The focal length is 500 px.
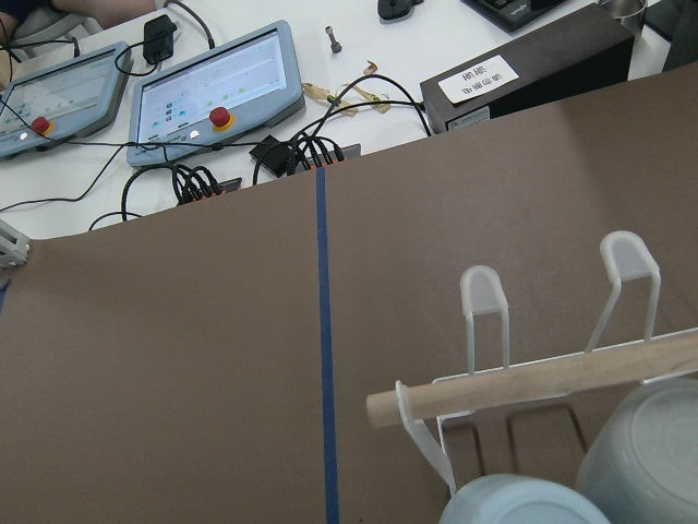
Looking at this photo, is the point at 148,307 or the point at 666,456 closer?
the point at 666,456

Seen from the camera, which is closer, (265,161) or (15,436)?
(15,436)

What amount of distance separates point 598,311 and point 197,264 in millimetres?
375

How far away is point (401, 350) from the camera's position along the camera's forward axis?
0.408m

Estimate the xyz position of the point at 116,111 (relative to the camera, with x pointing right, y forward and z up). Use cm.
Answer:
(-42.4, 91.1, 26.8)

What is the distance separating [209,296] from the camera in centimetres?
49.8

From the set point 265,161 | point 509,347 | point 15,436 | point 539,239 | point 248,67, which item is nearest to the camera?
point 509,347

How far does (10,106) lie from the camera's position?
1005 millimetres

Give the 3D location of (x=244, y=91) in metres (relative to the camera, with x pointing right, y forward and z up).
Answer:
(-0.163, 0.780, 0.262)

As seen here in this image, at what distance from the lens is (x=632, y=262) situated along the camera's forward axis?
22.7 cm

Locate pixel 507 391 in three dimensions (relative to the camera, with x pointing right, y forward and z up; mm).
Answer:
(62, 198, -51)

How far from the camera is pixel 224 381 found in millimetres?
443

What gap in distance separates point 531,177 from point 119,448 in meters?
0.437

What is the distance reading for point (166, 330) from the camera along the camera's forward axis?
1.615 feet

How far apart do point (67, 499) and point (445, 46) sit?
714mm

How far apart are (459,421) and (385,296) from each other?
0.124 metres

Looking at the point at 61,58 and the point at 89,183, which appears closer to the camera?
the point at 89,183

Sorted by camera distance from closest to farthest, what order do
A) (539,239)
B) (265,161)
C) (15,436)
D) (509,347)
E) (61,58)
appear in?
1. (509,347)
2. (539,239)
3. (15,436)
4. (265,161)
5. (61,58)

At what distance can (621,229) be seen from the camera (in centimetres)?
40.4

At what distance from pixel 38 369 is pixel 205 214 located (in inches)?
9.13

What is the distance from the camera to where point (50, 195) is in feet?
2.787

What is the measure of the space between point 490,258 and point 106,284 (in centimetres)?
40.4

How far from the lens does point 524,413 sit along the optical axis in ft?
1.147
